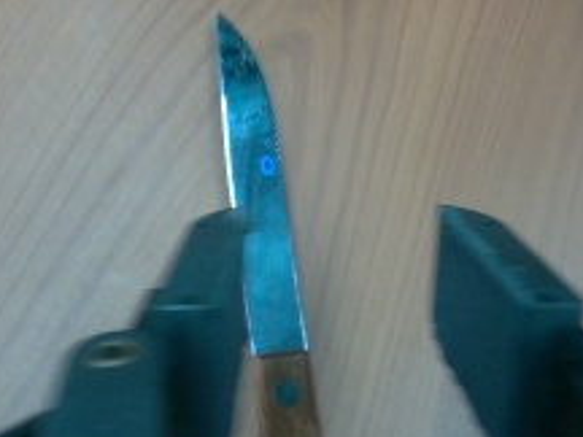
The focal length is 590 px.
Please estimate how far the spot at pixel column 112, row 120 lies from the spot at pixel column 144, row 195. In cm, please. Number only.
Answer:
2.8
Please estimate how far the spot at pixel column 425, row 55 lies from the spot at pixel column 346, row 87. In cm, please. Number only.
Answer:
3.1
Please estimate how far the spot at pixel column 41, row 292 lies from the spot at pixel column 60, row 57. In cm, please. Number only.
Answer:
7.8
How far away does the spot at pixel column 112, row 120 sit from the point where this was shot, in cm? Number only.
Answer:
17.6
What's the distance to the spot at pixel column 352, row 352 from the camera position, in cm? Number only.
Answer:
15.2
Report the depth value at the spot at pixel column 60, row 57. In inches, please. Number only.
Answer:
7.3
